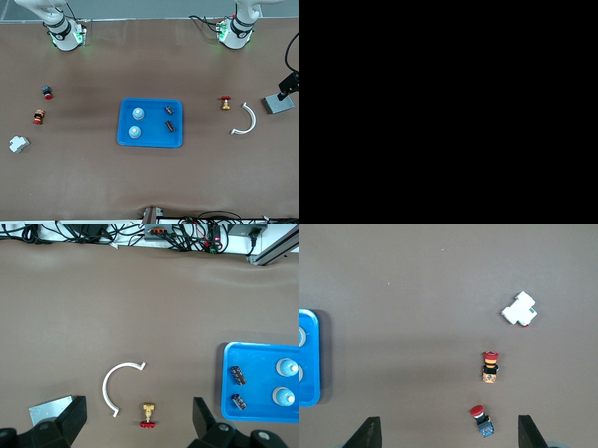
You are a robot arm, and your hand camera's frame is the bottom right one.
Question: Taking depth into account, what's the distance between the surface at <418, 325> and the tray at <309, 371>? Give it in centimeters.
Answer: 33.5

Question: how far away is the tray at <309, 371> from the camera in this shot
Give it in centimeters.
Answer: 67.3

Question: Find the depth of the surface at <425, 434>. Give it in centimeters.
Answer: 66.1

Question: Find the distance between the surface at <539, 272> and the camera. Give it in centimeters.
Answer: 58.3

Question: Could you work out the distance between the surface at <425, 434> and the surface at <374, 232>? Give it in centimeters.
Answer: 56.4

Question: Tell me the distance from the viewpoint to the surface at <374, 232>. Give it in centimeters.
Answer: 61.7

